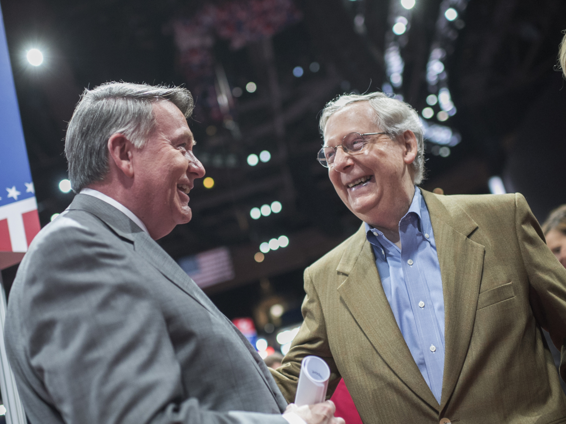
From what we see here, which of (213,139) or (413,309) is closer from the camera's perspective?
(413,309)

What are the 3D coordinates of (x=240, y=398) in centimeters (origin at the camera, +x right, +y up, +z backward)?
(-10, -43, -109)

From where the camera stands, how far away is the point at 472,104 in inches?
333

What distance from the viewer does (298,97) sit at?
8.06 metres

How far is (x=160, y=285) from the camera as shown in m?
1.07

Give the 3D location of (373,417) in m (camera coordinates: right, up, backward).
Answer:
(0.30, -0.68, -1.61)

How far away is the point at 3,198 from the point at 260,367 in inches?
54.2

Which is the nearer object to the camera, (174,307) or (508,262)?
(174,307)

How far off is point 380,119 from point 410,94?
621 centimetres

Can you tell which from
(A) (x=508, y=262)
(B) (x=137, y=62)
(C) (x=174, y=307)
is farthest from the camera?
(B) (x=137, y=62)

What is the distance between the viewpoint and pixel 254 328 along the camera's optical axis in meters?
14.8

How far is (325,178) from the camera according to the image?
11280mm

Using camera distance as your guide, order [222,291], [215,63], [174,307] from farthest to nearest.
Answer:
[222,291], [215,63], [174,307]

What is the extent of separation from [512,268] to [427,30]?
5737 millimetres

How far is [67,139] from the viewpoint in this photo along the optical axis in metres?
1.37

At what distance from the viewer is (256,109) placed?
26.7ft

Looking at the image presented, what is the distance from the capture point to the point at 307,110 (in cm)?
834

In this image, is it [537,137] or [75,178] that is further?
[537,137]

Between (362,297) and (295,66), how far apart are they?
6.12 meters

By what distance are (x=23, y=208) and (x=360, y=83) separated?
5657 mm

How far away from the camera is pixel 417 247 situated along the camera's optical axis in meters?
1.78

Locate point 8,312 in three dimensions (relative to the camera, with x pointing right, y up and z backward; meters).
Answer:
(-0.65, -0.24, -1.09)

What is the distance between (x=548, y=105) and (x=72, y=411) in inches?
291
